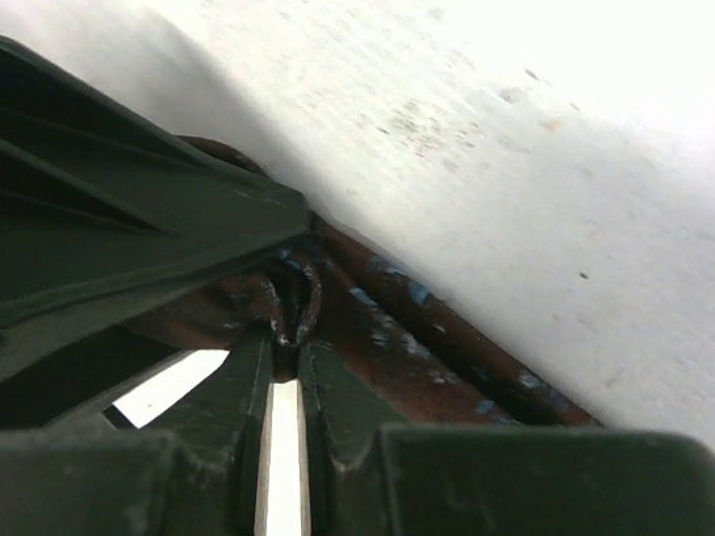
Checking: how far is the spot at pixel <318, 153> from my camera right now? (Unit: mm) Return JSON.
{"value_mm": 136}
Let me know whether the spot at pixel <506, 527> is farther from the camera than 50 mm. Return JSON.
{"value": false}
Estimate the distance between the camera and the spot at pixel <91, 357>. (Unit: mm) Return JSON.
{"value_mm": 137}
distance camera the spot at pixel <393, 192>
(Unit: mm) Return JSON.
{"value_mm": 131}
Please tell me the depth of the spot at pixel <362, 54> as seen from the camera. (Unit: mm) Return JSON.
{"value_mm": 117}
Tell me how far into the scene the spot at pixel <33, 204> sits, measured from the camera. (Unit: mm) Return JSON.
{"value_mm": 109}
Does the gap between the lens and the spot at pixel <149, 255> exceed 200 mm? Return JSON.
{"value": false}
